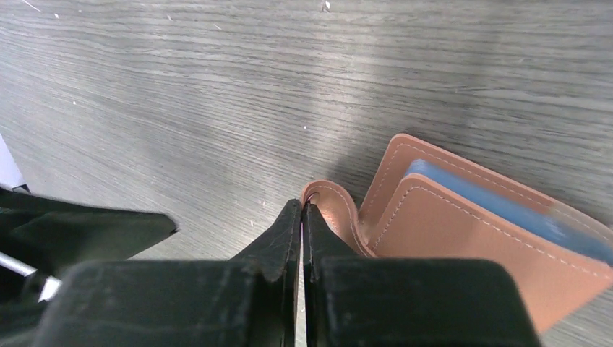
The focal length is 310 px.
Question: For alignment with the card holder at (416, 220), what lateral step should the arm take (meters)? Round it.
Answer: Estimate: 0.04 metres to the right.

